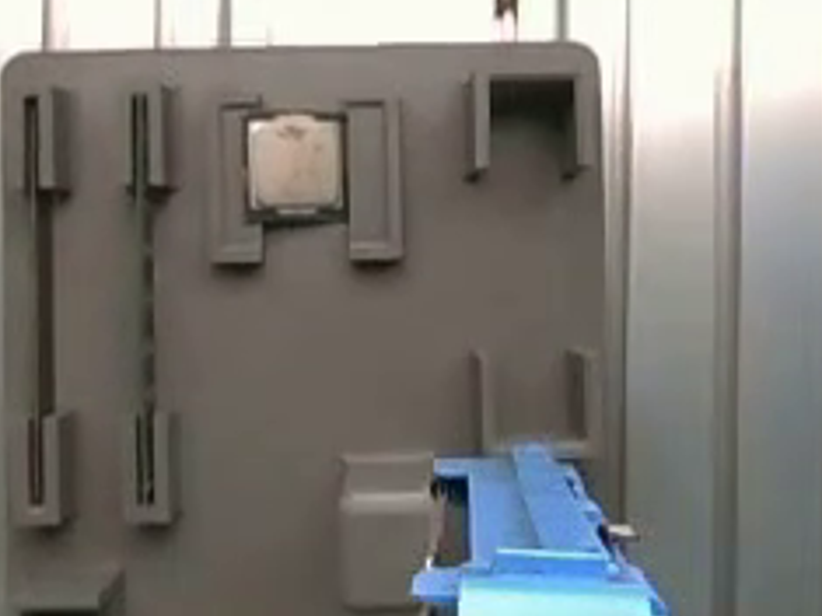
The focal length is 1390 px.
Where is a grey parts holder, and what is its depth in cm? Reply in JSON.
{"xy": [306, 278], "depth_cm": 47.7}
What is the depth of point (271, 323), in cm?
47.7
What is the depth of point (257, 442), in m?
0.475
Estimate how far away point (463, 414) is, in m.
0.477
